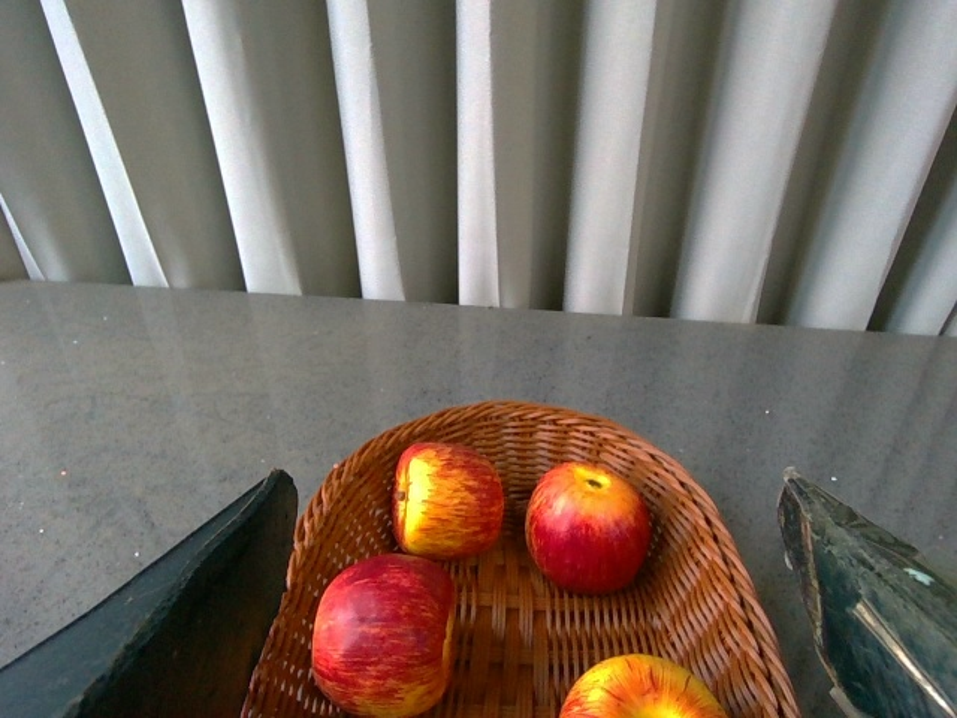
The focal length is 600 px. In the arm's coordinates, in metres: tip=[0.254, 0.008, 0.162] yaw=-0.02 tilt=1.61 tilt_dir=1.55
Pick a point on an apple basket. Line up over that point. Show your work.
Apple basket: at (718, 576)
Going straight down, the gripper lands: below the picture
Offset right in the picture ≈ 0.115 m
Offset up in the picture ≈ 0.133 m
Picture right, in the arm's axes = (cos(yaw), sin(yaw)) = (cos(-0.02), sin(-0.02)) = (1.000, -0.020)
Picture up, in the arm's axes = (-sin(yaw), cos(yaw)) = (0.020, 1.000)
Move = offset right × picture right + offset up × picture up = 0.115 × (1.000, -0.020) + 0.133 × (0.020, 1.000) = (0.118, 0.131) m
New position = tip + move = (0.254, 0.008) + (0.118, 0.131) = (0.372, 0.139) m
Length of the move = √(0.118² + 0.131²) = 0.176 m
Lined up to begin with (within 0.02 m)? 0.176 ≥ 0.02, so no
